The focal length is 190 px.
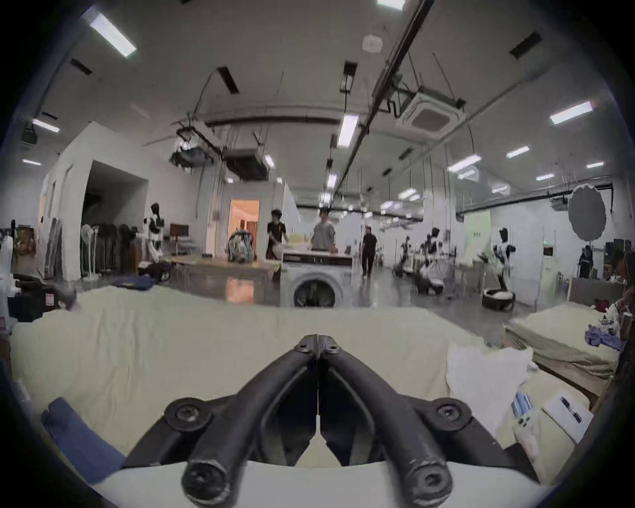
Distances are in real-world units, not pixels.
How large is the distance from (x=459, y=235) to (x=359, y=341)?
7.10m

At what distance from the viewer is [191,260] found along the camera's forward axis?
1268mm

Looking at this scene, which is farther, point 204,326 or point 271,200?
point 271,200

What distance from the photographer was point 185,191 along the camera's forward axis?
501.2 centimetres

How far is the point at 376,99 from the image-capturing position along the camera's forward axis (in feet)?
8.33

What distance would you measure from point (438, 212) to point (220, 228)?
791.2 cm

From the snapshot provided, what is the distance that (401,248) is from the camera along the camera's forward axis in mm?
6843

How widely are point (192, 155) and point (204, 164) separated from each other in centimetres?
75.9

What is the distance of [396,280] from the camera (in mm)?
5764

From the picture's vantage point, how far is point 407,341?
0.62 meters

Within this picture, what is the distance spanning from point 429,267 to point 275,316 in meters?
4.14

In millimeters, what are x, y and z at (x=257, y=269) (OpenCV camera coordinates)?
(-440, 115, 1335)

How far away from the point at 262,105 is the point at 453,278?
7563mm

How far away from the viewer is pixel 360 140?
407.4 cm

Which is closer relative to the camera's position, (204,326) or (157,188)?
(204,326)

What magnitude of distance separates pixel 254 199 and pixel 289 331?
6.44m

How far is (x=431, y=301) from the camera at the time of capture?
3.29 metres

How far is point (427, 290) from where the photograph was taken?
12.184 ft

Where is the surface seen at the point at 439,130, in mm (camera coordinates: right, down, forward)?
(2312, -2344, 2551)

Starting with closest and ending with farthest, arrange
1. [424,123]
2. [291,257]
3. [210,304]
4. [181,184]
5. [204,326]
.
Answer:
[204,326], [210,304], [291,257], [424,123], [181,184]

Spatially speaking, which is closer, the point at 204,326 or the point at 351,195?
the point at 204,326

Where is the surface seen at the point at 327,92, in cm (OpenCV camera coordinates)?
(25.9, -397.5, 350.6)

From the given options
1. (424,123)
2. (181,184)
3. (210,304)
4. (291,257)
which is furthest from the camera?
(181,184)
